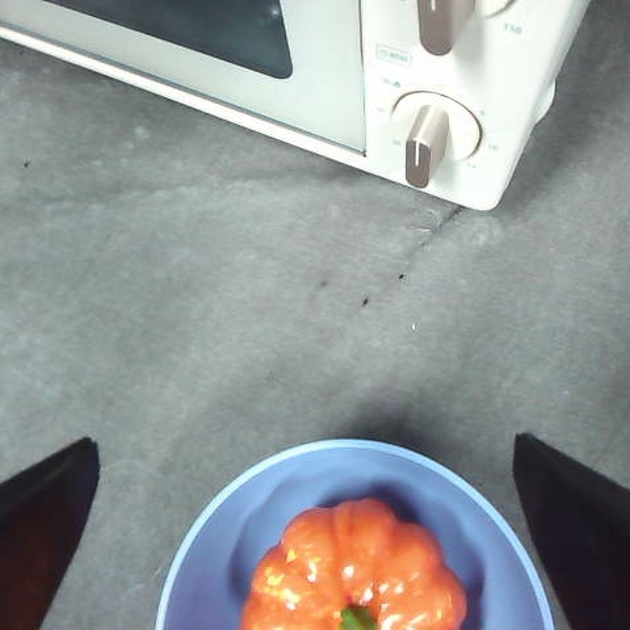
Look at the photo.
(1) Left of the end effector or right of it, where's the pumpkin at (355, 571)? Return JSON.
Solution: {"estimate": "right"}
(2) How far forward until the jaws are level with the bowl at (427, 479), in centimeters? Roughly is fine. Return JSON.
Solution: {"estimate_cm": 8}
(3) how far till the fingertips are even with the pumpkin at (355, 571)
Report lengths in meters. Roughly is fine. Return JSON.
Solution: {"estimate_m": 0.05}
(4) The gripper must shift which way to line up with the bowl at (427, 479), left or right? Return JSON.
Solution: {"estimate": "right"}
